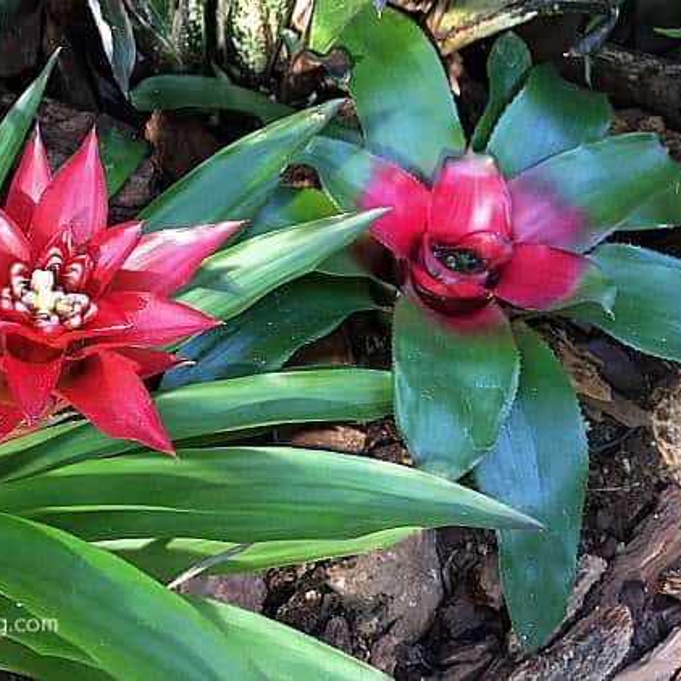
**Question:** The red bromeliad flower at pixel x=34, y=302 to the spot at x=321, y=238, how far?
**Answer:** ~18.8 centimeters

**Question:** Which is closer to the camera if you compare the flower center at pixel x=49, y=291 and the green leaf at pixel x=238, y=496?
**Answer:** the flower center

**Question:** Order the spot at x=530, y=580 and the red bromeliad flower at pixel x=34, y=302 by distance to the camera: which is closest?
**Answer:** the red bromeliad flower at pixel x=34, y=302

**Question:** From the camera, how far is the spot at x=58, y=505?
**Answer:** ~73.2 centimeters

**Question:** Has the spot at x=163, y=170 got more than 60 centimeters of space between it and the camera?
**Answer:** yep

**Question:** How far is the flower center at pixel x=49, y=291 from the green leaf at pixel x=238, y=496?
**Answer:** ~14.9 centimeters

**Question:** The spot at x=321, y=238 — depth?
**Answer:** ~77.2 centimeters

**Question:** The spot at x=163, y=170 and the spot at x=530, y=580: distance?
**Answer:** ~34.4 centimeters

